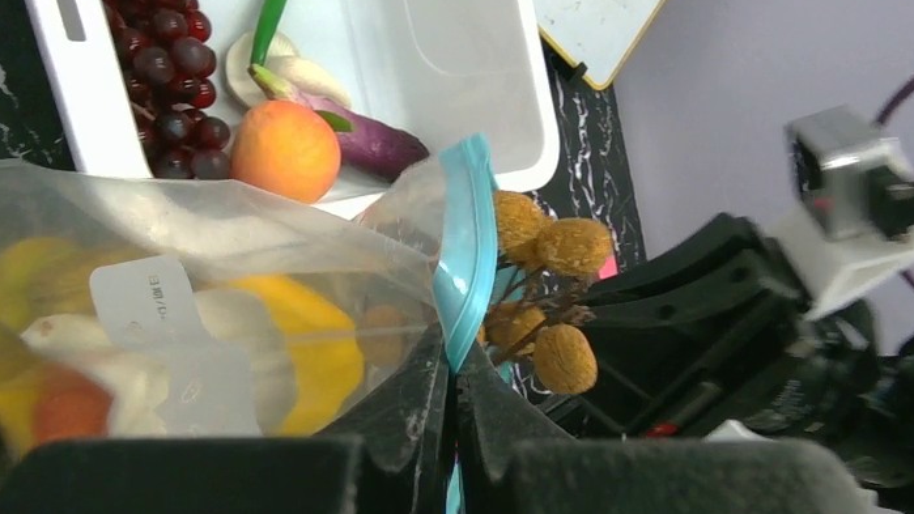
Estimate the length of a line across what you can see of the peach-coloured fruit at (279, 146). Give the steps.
Real size ≈ 6.5 cm
Edges: (237, 132), (338, 166)
Apparent size = √((338 − 237)² + (166 − 132)²) = 107 px
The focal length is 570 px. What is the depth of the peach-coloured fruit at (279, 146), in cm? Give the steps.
Depth = focal length × real size ÷ apparent size = 570 × 6.5 ÷ 107 = 34.6 cm
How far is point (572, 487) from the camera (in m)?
0.032
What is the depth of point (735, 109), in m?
0.753
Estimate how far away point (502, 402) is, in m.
0.091
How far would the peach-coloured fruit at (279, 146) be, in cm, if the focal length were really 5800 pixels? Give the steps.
Depth = focal length × real size ÷ apparent size = 5800 × 6.5 ÷ 107 = 352.3 cm
